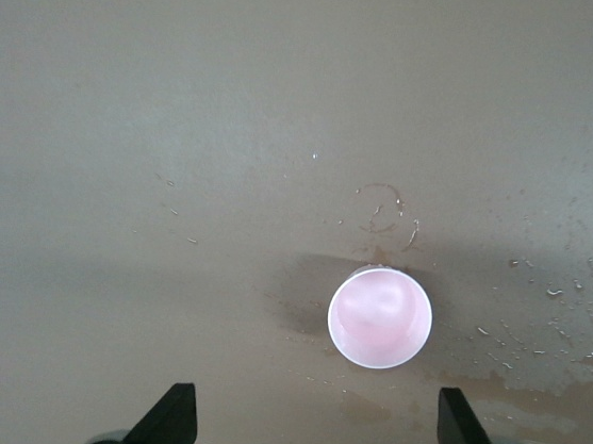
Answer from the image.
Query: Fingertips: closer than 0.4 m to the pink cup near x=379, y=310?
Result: yes
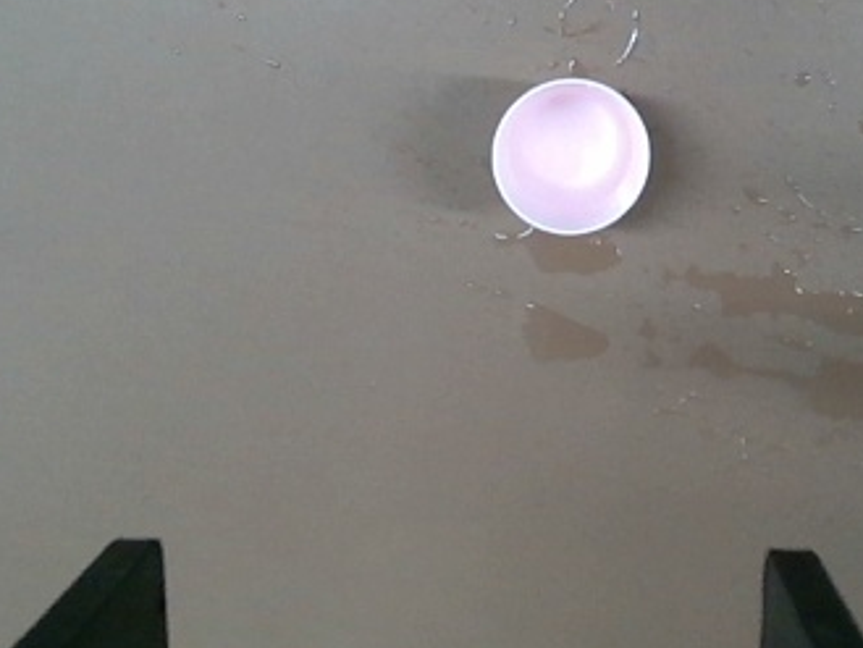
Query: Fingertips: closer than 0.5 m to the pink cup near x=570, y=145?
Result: yes
